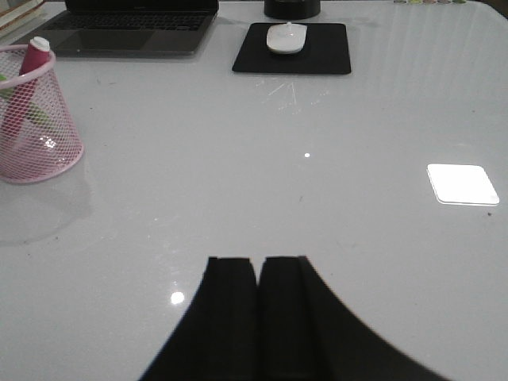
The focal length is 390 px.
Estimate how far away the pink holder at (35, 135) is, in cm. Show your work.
Real size ~ 12.7 cm
Opposite edges: (42, 37), (42, 180)
Apparent size = 180 - 37 = 143 px
Distance = focal length * real size / apparent size = 390 * 12.7 / 143 = 34.6 cm
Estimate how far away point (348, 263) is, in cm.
28.4
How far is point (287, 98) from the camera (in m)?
0.483
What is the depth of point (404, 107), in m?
0.456
